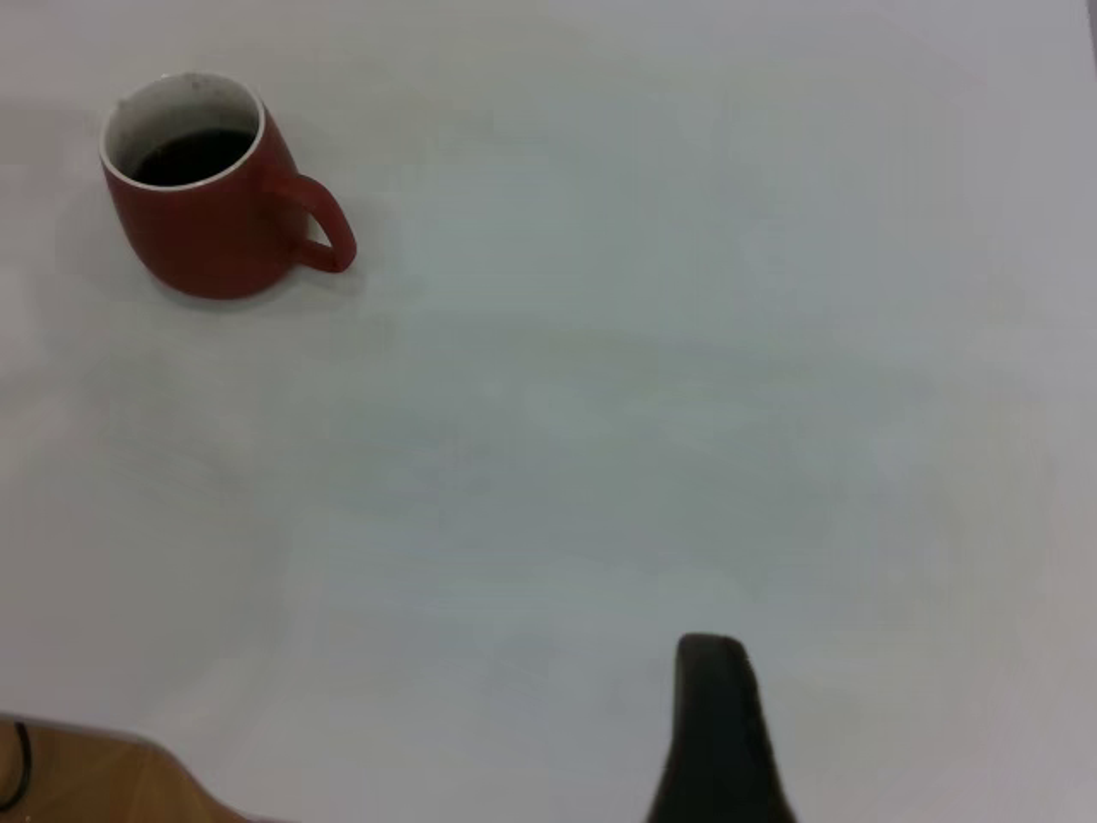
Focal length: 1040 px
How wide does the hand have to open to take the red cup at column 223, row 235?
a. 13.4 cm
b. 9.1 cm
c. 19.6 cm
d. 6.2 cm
b
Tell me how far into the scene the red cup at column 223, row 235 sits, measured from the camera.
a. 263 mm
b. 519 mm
b
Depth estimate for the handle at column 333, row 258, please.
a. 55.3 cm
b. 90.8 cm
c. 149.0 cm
a
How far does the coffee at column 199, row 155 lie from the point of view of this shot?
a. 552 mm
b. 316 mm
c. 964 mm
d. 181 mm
a
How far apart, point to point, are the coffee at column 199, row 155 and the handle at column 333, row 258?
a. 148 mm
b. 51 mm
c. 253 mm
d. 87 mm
d
